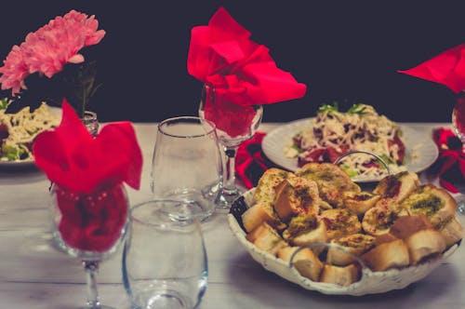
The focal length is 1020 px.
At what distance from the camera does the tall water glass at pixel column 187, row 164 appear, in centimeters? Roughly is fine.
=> 129 cm
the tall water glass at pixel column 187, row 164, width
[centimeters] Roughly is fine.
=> 9 cm
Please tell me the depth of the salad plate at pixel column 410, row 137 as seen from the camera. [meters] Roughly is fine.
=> 1.67 m
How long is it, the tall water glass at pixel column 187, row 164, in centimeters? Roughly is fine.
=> 13 cm
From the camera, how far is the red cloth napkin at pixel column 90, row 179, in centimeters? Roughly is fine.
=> 106 cm
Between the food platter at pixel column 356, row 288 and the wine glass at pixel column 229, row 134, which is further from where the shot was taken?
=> The wine glass
